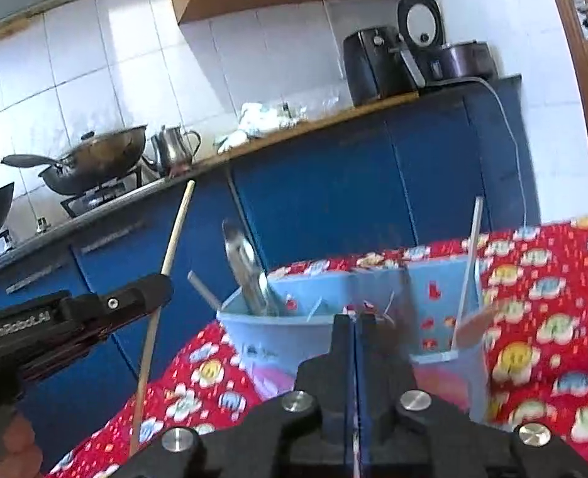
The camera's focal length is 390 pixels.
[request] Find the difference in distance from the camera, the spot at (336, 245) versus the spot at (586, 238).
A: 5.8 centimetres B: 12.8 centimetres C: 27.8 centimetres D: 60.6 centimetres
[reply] D: 60.6 centimetres
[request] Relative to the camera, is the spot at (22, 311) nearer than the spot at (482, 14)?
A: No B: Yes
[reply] B: Yes
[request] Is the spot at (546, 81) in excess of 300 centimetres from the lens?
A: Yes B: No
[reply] B: No
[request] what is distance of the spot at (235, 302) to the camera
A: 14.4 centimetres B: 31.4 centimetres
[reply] B: 31.4 centimetres
